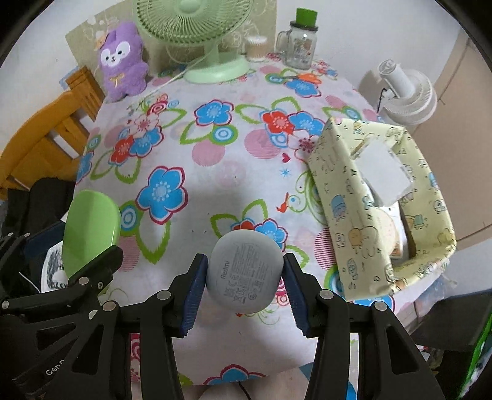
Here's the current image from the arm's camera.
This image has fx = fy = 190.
I'm curious how wide the grey-white rounded Redmi earbud case seen at column 244, row 272 is. (in centimeters) Digits only. 4.3
Is the green case seen at column 91, row 229 farther from the camera than the small cotton-swab tub, or is it the other way around? small cotton-swab tub
Give me the depth of the pale yellow fabric storage box. (in centimeters) Digits only. 21.5
Determine the distance from the green case seen at column 91, row 229 to the pale yellow fabric storage box seen at column 384, row 209. (in centimeters) Digits only. 33.7
